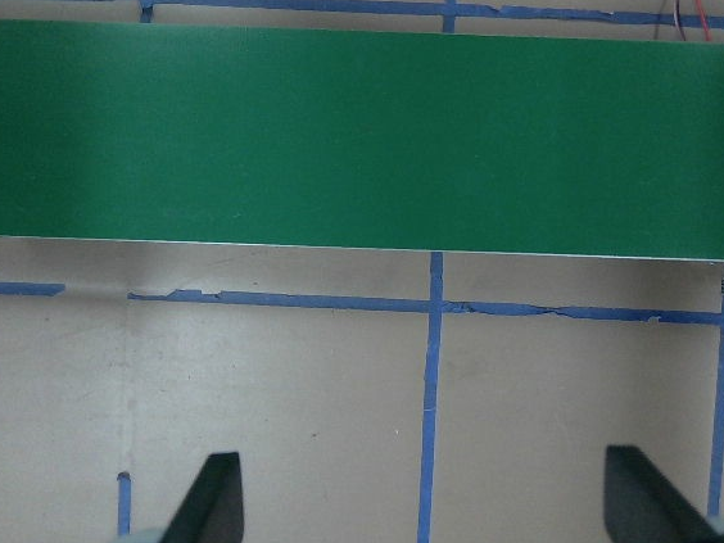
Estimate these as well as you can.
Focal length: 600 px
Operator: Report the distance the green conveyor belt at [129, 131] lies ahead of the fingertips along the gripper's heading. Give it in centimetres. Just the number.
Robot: 26.6
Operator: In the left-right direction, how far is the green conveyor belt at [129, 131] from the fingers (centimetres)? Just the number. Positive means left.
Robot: +18.3
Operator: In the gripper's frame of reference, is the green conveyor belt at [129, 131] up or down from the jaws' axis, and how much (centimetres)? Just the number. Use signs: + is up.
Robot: +10.9
